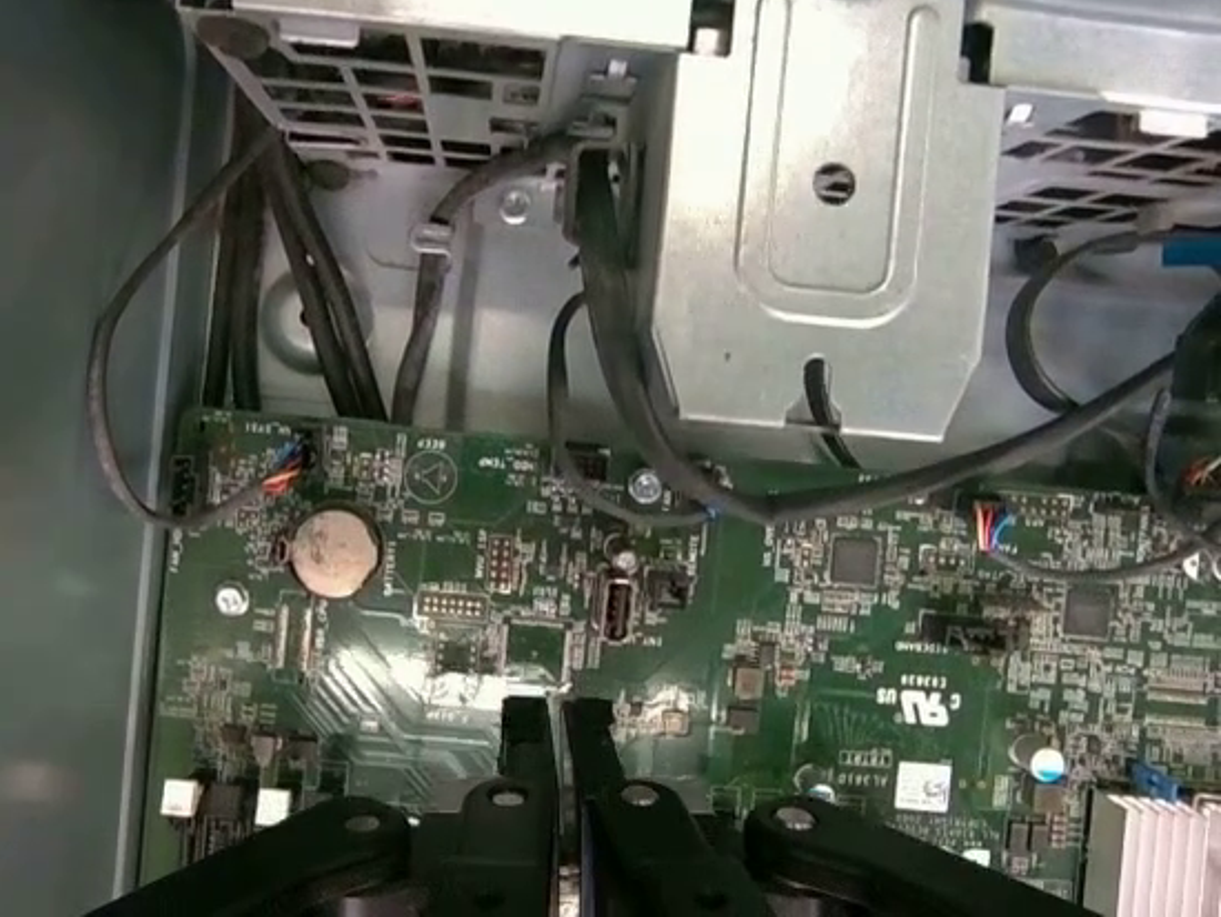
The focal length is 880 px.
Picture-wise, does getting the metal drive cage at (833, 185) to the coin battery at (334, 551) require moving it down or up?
down
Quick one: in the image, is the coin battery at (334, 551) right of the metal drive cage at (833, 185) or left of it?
left
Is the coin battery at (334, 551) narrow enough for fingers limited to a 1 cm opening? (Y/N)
N
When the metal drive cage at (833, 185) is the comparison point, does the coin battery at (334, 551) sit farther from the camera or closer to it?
farther
